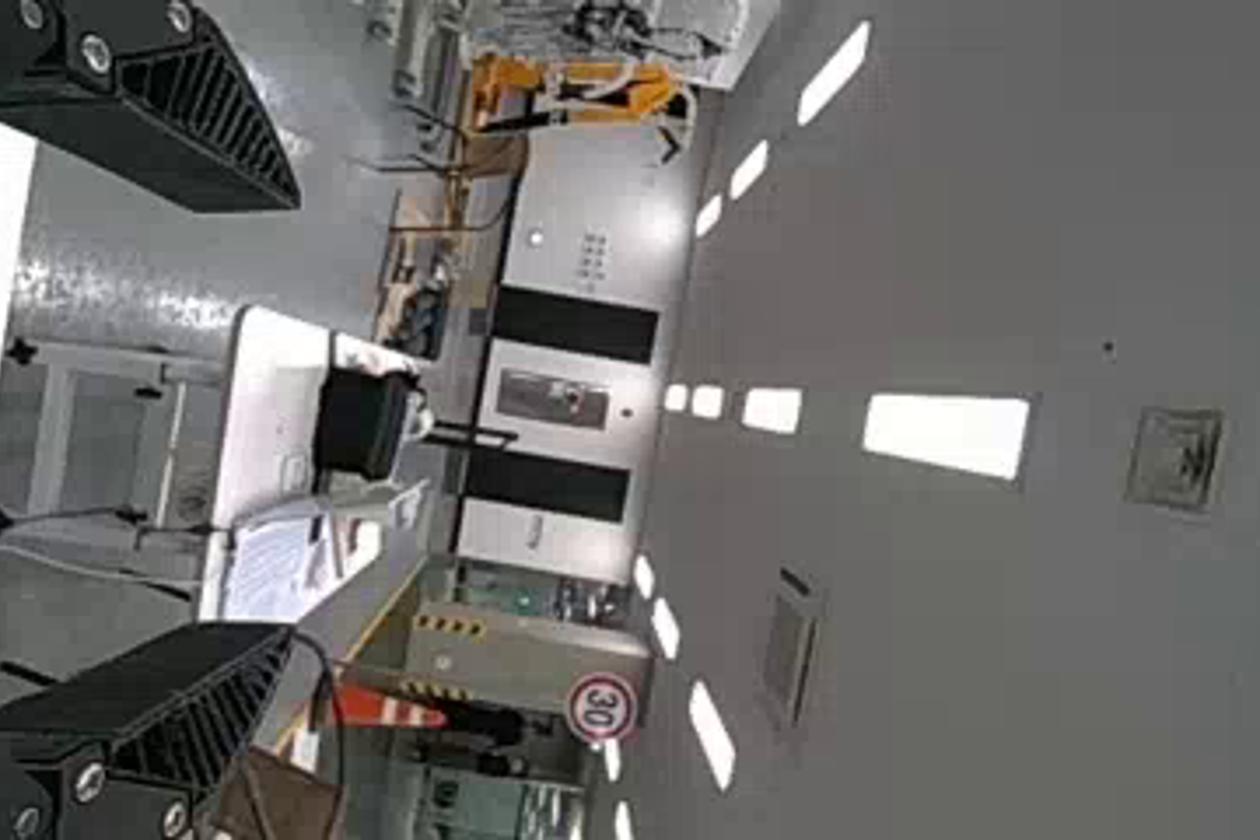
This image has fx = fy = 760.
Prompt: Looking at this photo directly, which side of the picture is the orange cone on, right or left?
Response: left

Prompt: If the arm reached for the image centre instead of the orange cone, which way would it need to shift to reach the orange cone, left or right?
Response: left

